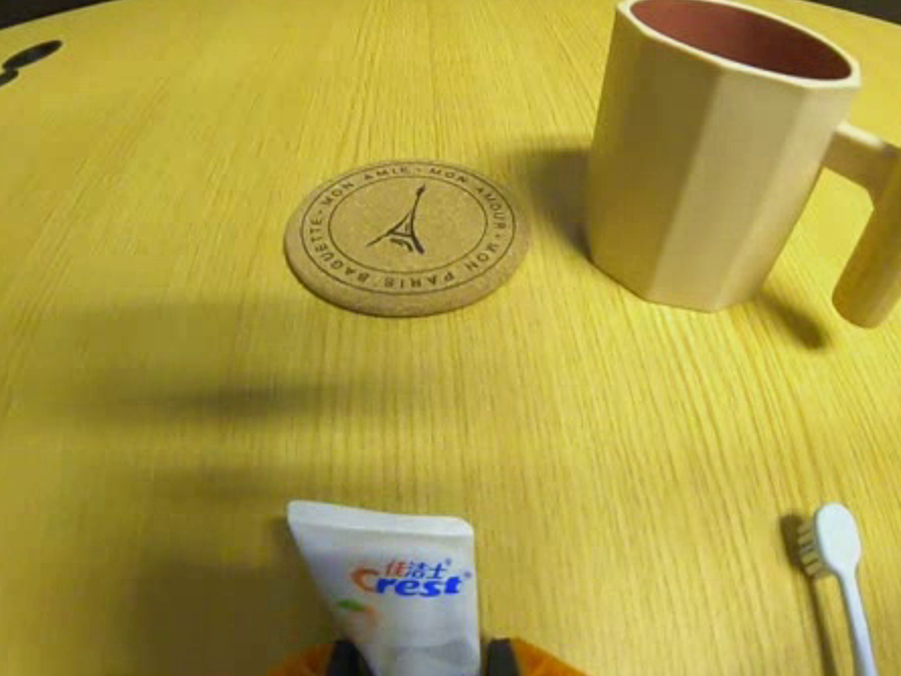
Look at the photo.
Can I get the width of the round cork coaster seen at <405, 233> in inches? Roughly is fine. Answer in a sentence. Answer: Edge to edge, the round cork coaster seen at <405, 233> spans 4in.
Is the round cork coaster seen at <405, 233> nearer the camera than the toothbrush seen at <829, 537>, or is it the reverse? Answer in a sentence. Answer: Looking at the round cork coaster seen at <405, 233> and the toothbrush seen at <829, 537>, what sits nearer the lens is the toothbrush.
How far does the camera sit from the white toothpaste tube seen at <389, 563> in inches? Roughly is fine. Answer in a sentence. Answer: The range from the camera to the white toothpaste tube seen at <389, 563> is 5in.
